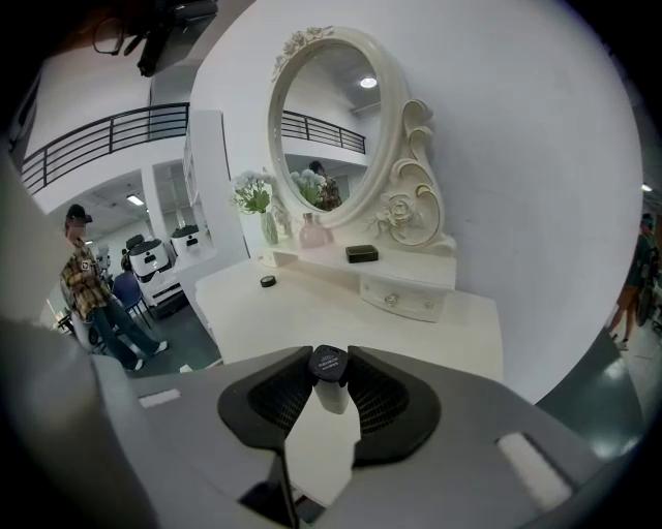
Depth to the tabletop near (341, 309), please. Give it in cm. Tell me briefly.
In this image, the depth of the tabletop near (341, 309) is roughly 34.0 cm.
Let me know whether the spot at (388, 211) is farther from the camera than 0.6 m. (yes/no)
No
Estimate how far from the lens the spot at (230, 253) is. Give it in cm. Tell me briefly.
Relative to the camera, the spot at (230, 253) sits at a depth of 114.5 cm.
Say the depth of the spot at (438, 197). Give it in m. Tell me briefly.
The spot at (438, 197) is at a depth of 0.262 m.
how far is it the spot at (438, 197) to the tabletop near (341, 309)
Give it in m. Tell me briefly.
As the crow flies, the spot at (438, 197) to the tabletop near (341, 309) is 0.310 m.
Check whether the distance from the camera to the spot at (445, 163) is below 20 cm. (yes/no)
No
